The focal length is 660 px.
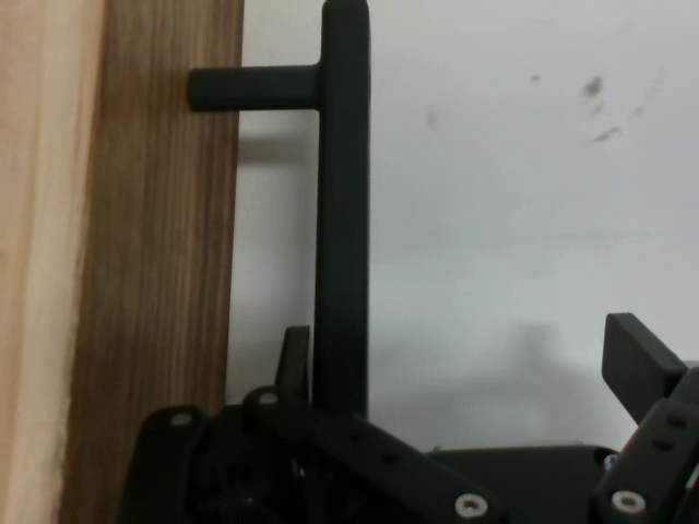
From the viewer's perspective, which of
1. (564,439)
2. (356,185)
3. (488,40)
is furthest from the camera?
(488,40)

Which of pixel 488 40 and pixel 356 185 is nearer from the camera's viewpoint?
pixel 356 185

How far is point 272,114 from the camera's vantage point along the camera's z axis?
0.831 ft

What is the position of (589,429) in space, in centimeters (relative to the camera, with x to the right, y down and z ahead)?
(7.7, 5.4, 21.5)

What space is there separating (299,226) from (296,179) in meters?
0.018

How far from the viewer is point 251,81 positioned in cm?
19.3

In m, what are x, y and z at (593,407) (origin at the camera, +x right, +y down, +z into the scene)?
(0.079, 0.048, 0.217)

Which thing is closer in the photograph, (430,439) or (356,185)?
(356,185)

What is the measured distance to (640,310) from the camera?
0.734 feet

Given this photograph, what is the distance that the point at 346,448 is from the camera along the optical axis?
10.9 centimetres

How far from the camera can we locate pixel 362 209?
17.6 cm

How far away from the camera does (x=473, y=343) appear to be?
8.87 inches

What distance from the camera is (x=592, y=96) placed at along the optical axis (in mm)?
244

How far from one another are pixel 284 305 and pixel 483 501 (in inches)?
5.82

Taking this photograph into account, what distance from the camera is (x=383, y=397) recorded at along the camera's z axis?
0.223 meters

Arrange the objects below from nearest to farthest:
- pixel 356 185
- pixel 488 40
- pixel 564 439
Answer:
pixel 356 185 → pixel 564 439 → pixel 488 40

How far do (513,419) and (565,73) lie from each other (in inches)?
5.03

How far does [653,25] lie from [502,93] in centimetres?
6.2

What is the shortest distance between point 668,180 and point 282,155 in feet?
0.454

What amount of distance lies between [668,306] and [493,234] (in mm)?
62

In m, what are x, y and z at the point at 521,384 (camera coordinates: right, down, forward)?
(0.057, 0.041, 0.220)

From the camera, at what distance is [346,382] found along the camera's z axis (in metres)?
0.166

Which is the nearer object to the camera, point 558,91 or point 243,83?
point 243,83
